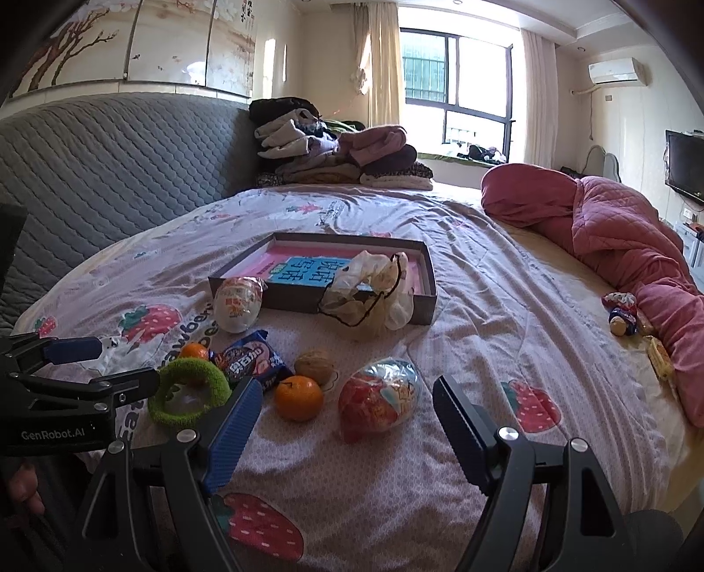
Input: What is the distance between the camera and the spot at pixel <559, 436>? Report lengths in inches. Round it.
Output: 6 inches
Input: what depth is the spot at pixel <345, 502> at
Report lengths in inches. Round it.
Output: 6 inches
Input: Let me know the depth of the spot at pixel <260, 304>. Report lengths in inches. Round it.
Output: 12 inches
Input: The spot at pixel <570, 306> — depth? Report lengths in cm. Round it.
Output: 34 centimetres
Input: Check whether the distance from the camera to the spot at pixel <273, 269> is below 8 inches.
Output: no
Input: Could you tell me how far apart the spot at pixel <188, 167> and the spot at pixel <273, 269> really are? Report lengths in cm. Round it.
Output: 87 centimetres
